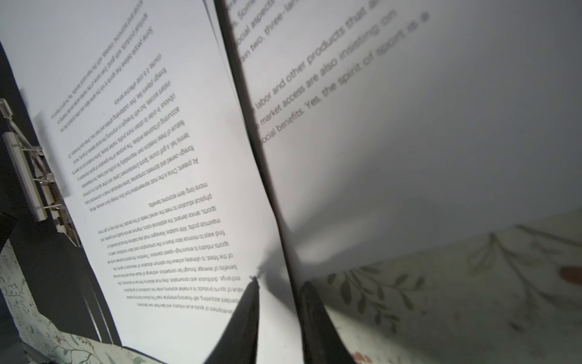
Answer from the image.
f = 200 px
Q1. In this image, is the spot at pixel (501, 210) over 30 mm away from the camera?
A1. Yes

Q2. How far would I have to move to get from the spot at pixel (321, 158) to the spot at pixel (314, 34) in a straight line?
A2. Approximately 42 mm

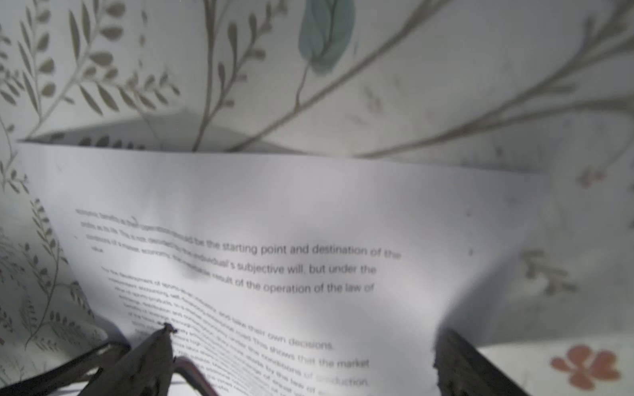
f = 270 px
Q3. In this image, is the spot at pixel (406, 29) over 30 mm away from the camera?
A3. Yes

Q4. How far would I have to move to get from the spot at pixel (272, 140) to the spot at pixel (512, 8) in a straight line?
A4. Approximately 66 mm

